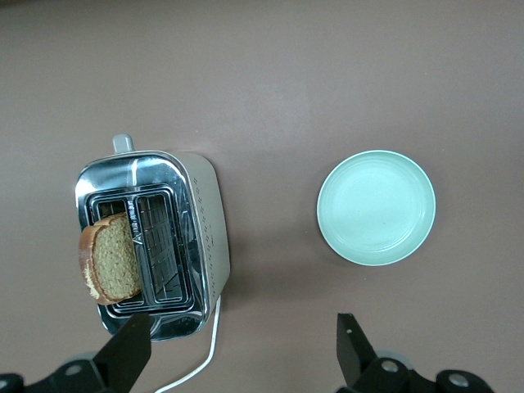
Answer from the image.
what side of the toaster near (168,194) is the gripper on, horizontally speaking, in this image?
Right
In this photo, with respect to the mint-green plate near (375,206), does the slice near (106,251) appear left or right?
Left
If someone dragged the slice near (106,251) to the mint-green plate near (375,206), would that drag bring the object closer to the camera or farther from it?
Farther
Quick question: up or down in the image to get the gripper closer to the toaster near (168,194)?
Up
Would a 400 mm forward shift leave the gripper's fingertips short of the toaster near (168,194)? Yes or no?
No
